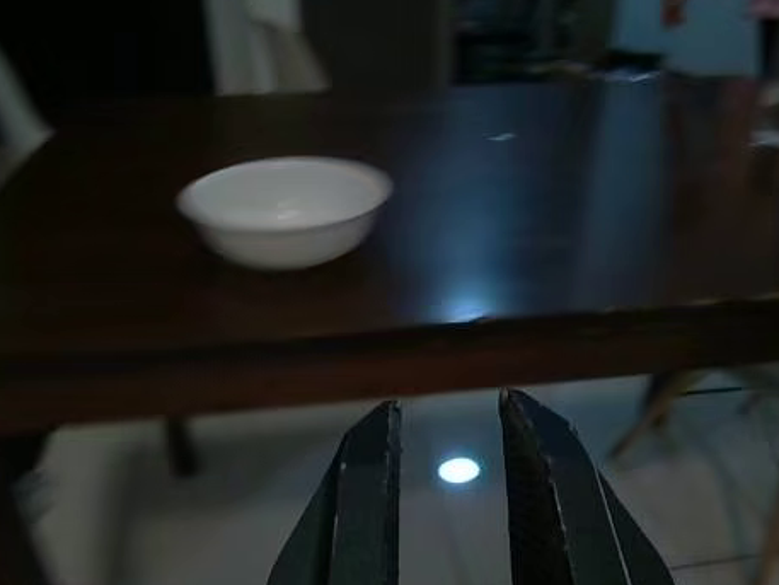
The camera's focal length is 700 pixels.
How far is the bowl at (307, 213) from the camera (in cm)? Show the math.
Physical span ≈ 14.1 cm
Edge pixels: (183, 213), (375, 213)
Span in pixels = 375 - 183 = 192 px
Depth = focal length · physical span / span in pixels = 700 · 14.1 / 192 = 51.4 cm
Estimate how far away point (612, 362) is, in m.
0.48
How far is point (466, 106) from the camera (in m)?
0.90
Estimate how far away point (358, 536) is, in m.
0.08
